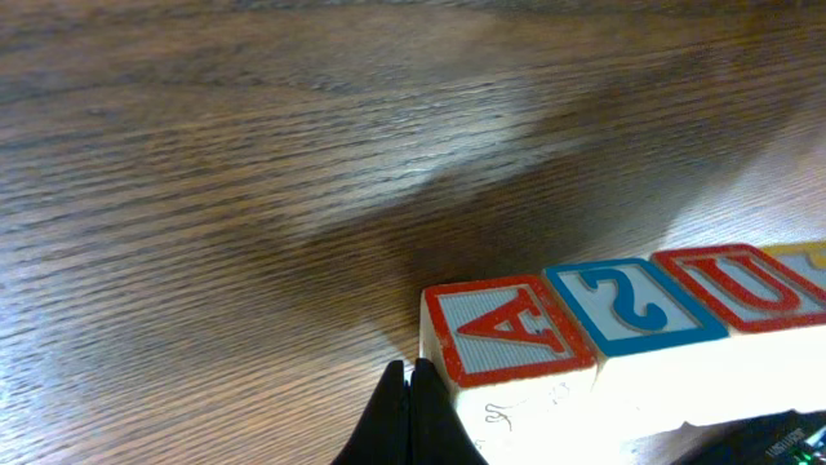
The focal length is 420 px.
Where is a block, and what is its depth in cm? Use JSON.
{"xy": [767, 302], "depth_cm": 9.1}
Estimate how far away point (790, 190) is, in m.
0.161
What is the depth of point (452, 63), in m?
0.077
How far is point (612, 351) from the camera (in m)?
0.080
